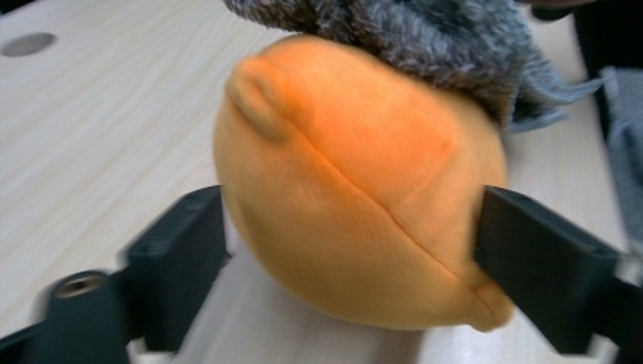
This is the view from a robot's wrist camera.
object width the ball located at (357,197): 8.9 centimeters
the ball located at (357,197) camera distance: 9.2 centimeters
